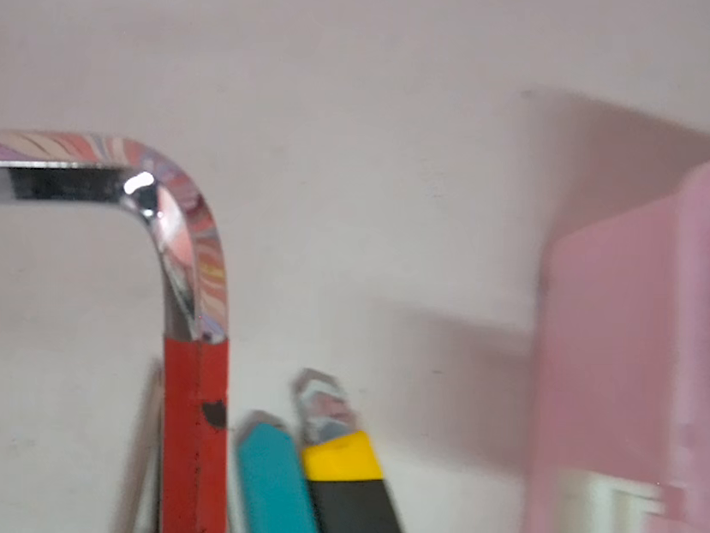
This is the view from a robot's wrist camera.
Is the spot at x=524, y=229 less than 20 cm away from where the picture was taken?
No
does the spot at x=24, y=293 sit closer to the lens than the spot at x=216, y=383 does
No
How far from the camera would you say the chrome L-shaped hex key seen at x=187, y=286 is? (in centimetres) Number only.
8.1
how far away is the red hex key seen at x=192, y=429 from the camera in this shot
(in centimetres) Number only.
8.3
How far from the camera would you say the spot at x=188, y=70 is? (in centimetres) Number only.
23.8
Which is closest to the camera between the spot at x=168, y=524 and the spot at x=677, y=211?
spot at x=168, y=524
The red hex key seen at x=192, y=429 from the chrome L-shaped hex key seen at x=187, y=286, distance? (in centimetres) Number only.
2.1
